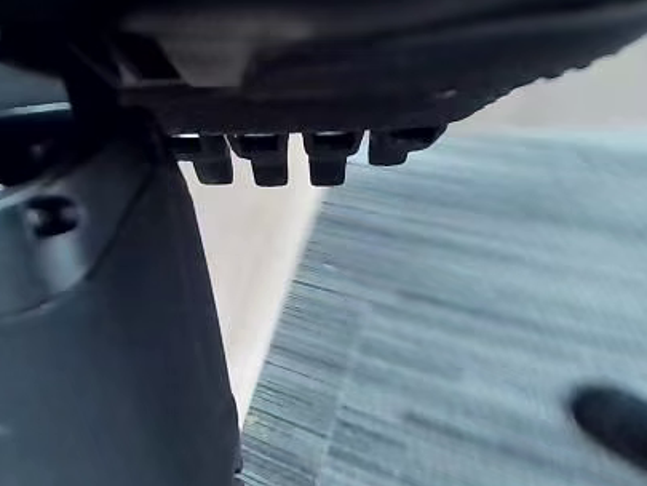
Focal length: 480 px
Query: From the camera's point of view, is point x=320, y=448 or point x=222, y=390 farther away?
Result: point x=320, y=448
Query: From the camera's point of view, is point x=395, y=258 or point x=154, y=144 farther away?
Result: point x=395, y=258
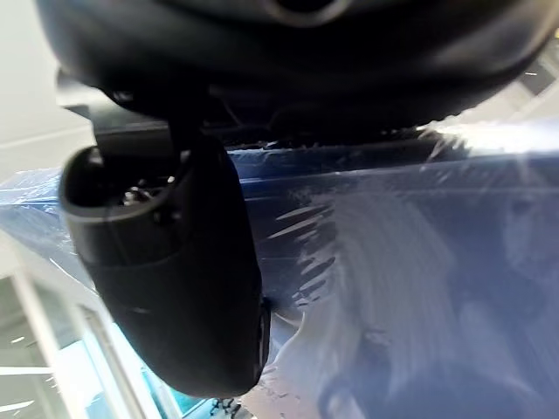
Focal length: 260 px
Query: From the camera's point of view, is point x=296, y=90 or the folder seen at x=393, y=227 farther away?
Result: the folder seen at x=393, y=227
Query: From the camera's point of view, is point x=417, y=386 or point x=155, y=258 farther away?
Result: point x=417, y=386
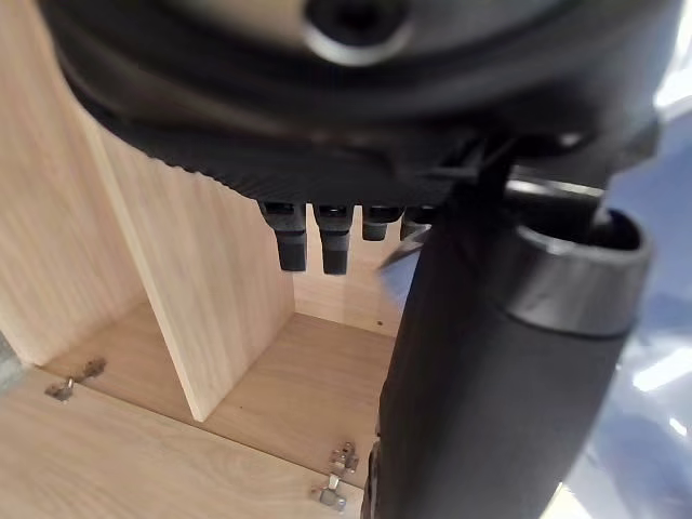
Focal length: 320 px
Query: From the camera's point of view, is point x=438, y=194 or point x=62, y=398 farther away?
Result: point x=62, y=398
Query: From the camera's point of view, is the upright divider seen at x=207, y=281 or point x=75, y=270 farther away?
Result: point x=75, y=270
